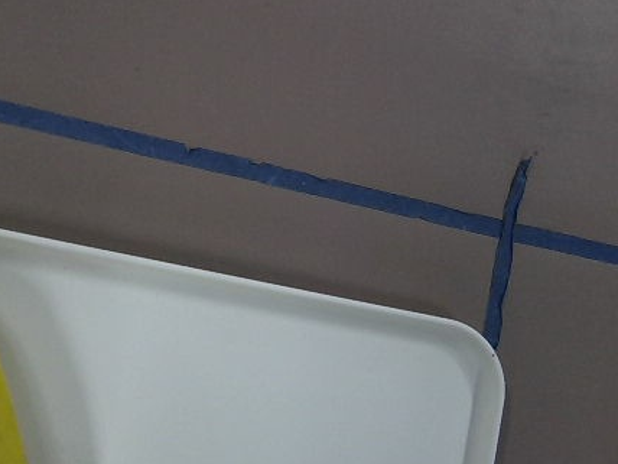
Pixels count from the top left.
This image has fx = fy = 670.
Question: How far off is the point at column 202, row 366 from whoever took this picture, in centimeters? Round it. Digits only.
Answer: 31

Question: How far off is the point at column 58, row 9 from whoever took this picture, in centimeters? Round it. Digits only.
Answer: 31

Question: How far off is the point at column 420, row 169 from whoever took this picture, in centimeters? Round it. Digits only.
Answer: 34

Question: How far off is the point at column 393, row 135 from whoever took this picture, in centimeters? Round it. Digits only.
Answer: 34

